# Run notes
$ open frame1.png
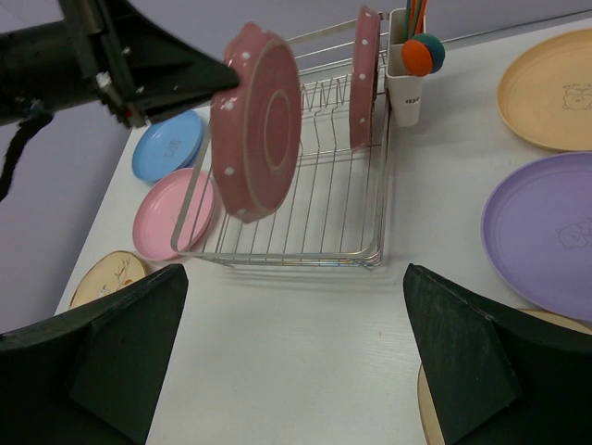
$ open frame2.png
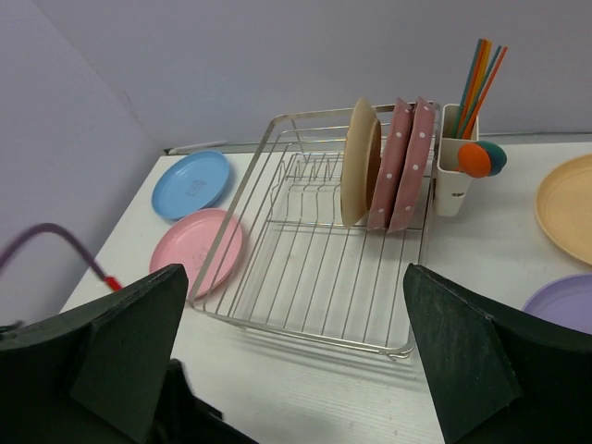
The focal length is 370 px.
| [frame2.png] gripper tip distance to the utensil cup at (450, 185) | 372 millimetres |
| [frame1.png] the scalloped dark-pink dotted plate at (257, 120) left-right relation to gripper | left |
